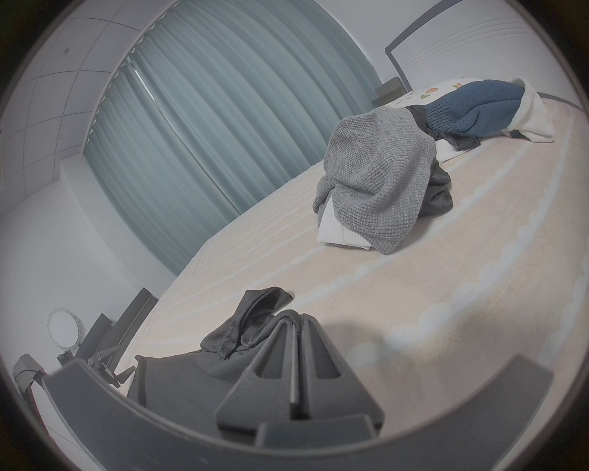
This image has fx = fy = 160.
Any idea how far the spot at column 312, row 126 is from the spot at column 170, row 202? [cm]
Roughly 160.9 cm.

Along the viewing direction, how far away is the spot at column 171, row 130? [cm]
Roughly 107.5 cm.

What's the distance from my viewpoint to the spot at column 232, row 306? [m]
Roughly 0.243 m.

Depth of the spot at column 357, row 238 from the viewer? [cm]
Roughly 16.4 cm.

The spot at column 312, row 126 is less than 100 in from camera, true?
Yes.

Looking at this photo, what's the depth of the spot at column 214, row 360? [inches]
Roughly 5.8 in.

